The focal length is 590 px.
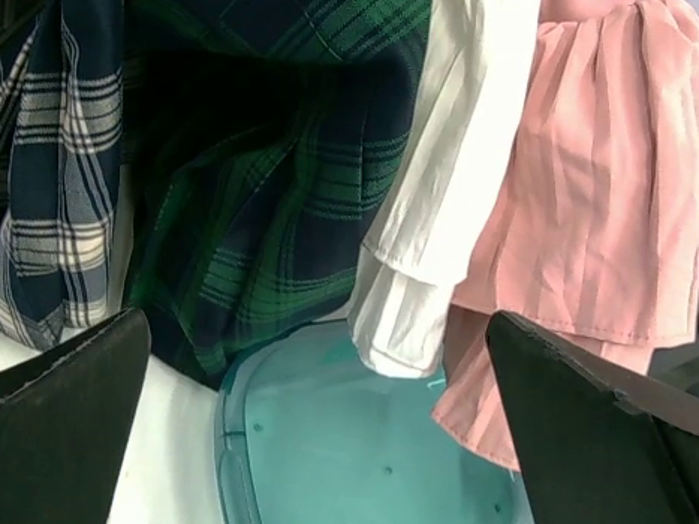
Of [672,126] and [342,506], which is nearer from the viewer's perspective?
[672,126]

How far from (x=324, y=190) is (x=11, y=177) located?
17.4 centimetres

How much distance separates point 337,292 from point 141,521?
0.23 m

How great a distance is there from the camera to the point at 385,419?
573 millimetres

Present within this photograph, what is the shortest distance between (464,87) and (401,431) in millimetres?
374

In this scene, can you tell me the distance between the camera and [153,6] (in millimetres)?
288

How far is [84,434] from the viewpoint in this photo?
4.25 inches

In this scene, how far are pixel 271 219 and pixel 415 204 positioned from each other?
8.3cm

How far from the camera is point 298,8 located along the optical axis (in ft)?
0.86

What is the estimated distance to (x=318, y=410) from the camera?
21.28 inches

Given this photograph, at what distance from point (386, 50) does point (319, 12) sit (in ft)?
0.12

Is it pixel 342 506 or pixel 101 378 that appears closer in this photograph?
pixel 101 378

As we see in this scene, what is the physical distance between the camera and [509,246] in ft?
1.14

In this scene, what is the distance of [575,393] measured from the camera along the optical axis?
103 millimetres

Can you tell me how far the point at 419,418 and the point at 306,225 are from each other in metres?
0.34

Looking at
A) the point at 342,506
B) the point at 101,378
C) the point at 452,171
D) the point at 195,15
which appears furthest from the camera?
the point at 342,506

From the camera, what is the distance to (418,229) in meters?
0.33

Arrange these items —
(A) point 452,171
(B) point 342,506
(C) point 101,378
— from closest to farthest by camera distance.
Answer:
(C) point 101,378 < (A) point 452,171 < (B) point 342,506

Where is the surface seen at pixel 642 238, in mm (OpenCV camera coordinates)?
(152, -12, 306)

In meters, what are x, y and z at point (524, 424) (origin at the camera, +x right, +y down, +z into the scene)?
(0.038, 0.035, 0.128)

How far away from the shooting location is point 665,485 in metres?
0.08

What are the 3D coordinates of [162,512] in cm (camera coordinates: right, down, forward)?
(-14.1, 18.9, 43.6)

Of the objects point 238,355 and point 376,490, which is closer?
point 238,355
